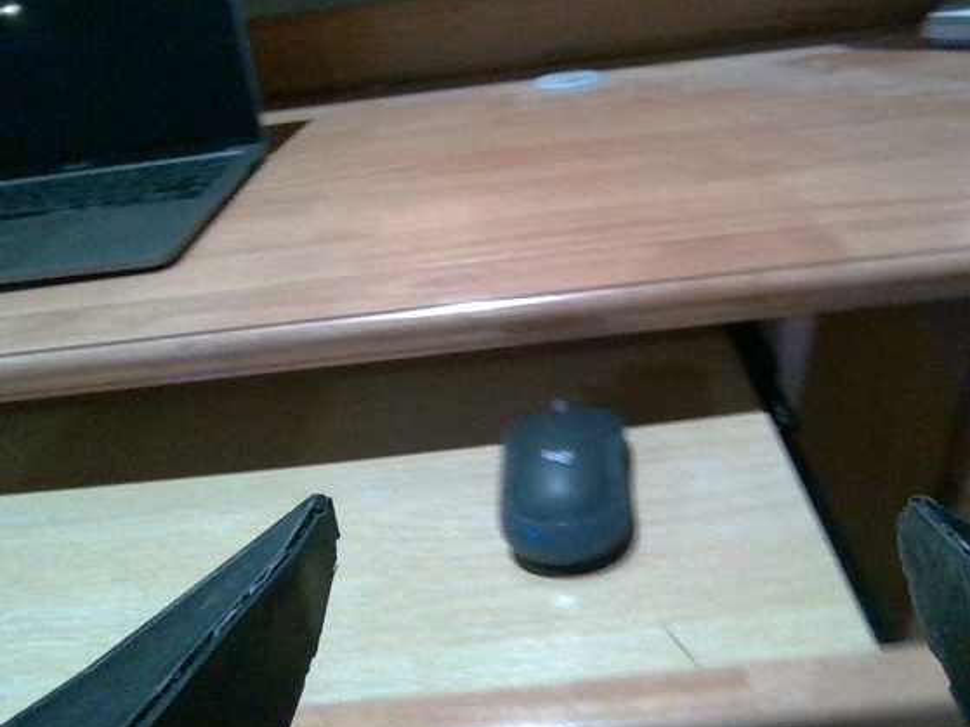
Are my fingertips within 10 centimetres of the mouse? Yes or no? no
